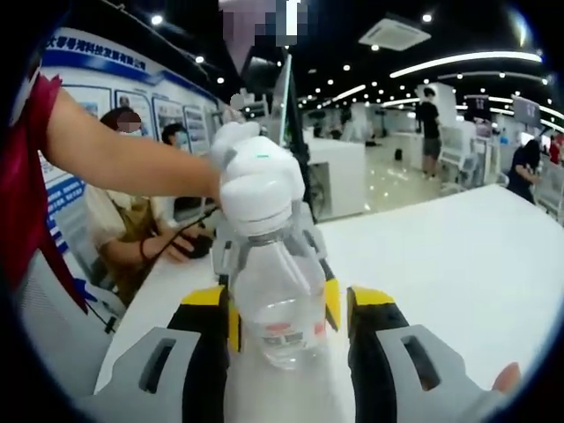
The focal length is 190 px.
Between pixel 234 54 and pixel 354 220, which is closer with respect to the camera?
pixel 354 220

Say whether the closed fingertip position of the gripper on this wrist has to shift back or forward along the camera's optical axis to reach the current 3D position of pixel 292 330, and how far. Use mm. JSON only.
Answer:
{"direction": "back", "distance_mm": 37}

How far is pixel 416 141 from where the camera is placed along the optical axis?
304.6 centimetres

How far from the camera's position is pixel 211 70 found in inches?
119.18

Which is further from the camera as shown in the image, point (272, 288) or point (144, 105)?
point (144, 105)

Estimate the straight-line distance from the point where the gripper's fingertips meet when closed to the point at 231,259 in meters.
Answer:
0.067

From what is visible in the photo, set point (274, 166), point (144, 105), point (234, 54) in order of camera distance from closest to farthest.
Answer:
point (274, 166)
point (234, 54)
point (144, 105)

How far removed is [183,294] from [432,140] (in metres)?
3.432

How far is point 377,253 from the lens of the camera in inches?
10.75

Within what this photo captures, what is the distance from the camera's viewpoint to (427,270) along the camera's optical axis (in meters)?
0.205

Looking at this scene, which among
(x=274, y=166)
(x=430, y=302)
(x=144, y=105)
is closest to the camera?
(x=274, y=166)

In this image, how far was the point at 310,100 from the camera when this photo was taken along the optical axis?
13.673ft

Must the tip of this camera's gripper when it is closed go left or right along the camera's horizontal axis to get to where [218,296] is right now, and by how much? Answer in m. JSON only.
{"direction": "left", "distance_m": 0.049}

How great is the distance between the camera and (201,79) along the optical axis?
10.144ft

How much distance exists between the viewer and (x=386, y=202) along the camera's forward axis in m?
2.177

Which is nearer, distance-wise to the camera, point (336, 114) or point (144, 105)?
point (144, 105)

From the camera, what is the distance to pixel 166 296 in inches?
9.25

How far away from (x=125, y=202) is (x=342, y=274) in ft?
2.271

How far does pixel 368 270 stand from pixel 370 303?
0.622ft

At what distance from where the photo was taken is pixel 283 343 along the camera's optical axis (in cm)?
9.5

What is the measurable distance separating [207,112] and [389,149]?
455.9 centimetres

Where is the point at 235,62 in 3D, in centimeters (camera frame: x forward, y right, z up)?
(61.5, -22.0, 63.9)

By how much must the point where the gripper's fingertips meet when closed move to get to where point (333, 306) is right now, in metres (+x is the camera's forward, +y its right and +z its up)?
(0.012, 0.029, -0.028)

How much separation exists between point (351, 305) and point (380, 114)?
510.6cm

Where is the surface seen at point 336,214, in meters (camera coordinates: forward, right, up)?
(1.905, 0.522, -0.069)

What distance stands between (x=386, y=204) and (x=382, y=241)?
2.130 m

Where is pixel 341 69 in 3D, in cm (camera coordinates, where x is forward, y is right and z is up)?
(351.2, 135.5, 339.5)
